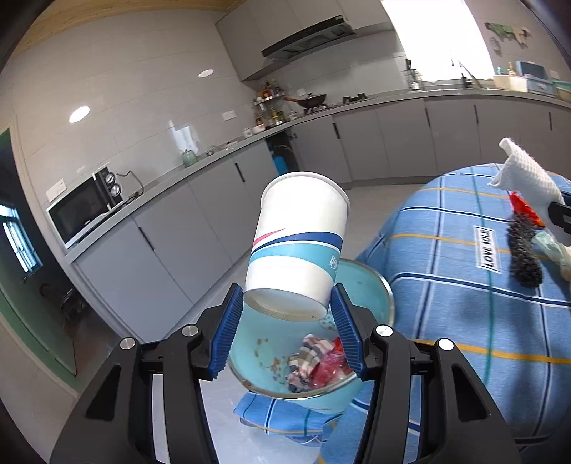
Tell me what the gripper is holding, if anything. A white cup-shaped object.
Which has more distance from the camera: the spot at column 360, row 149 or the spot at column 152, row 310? the spot at column 360, row 149
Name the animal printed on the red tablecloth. No animal; the cloth is blue plaid.
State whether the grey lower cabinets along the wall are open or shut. They are shut.
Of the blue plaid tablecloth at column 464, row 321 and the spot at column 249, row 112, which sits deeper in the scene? the spot at column 249, row 112
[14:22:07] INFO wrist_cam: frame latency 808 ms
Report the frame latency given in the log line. The logged frame latency is 808 ms.
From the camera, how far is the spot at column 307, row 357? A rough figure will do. roughly 0.4 meters
